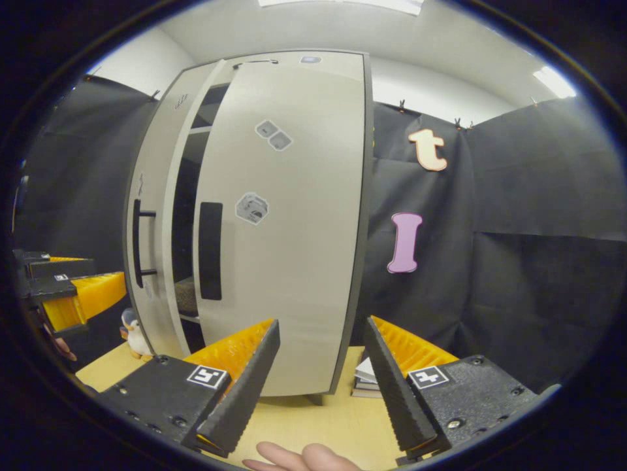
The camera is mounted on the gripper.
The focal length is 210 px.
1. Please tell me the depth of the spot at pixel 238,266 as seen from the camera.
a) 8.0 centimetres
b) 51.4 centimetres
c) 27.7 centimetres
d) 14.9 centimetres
c
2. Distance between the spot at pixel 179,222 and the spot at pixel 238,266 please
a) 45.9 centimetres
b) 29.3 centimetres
a
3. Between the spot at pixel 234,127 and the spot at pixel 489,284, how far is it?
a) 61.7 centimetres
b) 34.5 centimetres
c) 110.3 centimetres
c
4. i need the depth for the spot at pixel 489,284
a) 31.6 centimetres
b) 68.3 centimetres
b
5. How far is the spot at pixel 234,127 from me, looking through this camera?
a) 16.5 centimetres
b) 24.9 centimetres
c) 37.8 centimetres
b
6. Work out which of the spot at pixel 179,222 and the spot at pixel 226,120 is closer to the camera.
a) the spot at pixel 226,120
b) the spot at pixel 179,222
a
